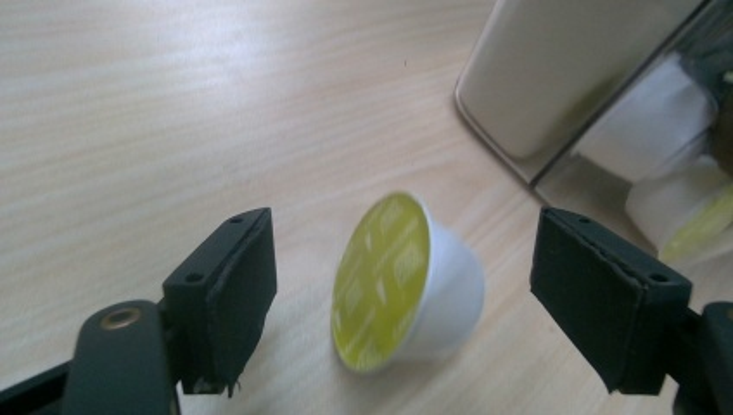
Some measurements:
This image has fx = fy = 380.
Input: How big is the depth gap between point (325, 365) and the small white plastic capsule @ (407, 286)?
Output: 31 millimeters
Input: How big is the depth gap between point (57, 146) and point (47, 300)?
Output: 28 millimeters
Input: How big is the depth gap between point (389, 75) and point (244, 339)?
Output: 141 millimeters
